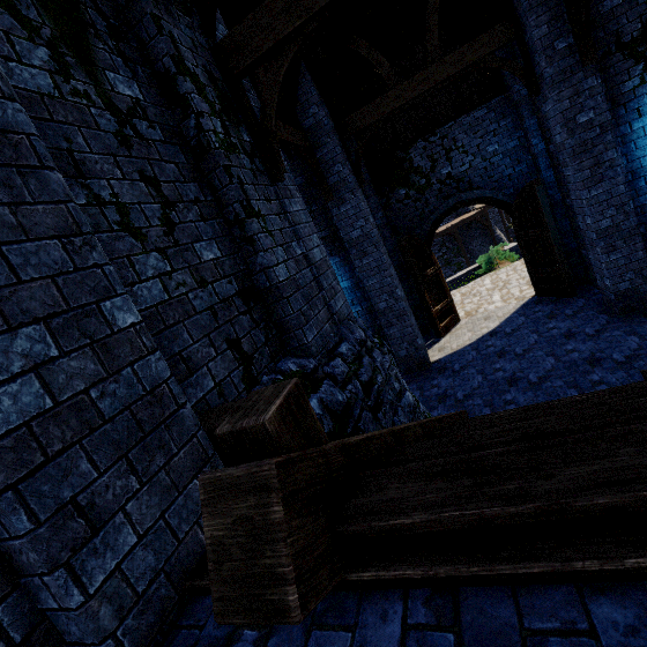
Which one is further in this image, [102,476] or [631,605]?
[102,476]

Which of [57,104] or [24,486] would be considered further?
[57,104]

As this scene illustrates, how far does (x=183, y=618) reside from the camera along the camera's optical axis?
1.72 meters

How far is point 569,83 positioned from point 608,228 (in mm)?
3110

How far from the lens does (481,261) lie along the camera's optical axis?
19427mm

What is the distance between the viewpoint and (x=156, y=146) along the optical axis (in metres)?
3.29

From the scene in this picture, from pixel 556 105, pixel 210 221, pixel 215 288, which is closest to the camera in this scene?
pixel 215 288

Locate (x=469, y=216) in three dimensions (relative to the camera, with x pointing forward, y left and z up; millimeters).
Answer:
(31725, -12265, 9030)

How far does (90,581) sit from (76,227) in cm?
170

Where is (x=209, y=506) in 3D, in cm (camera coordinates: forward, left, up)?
(141, 44, -71)

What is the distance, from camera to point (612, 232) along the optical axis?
27.4ft

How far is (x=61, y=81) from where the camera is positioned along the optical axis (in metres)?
2.57

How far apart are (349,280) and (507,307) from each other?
18.2ft

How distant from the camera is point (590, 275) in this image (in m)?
10.8

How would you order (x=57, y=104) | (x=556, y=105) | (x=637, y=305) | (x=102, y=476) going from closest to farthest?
1. (x=102, y=476)
2. (x=57, y=104)
3. (x=556, y=105)
4. (x=637, y=305)

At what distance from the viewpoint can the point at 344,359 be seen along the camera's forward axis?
176 inches

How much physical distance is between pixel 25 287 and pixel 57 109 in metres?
1.60

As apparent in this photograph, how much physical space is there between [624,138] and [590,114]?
94 cm

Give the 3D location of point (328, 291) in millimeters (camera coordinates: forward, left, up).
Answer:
(5173, -65, 447)

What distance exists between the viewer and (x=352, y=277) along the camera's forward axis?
10555 mm

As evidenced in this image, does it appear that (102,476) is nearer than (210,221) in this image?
Yes

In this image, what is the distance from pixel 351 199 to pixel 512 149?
539cm

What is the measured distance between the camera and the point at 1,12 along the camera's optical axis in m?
2.32
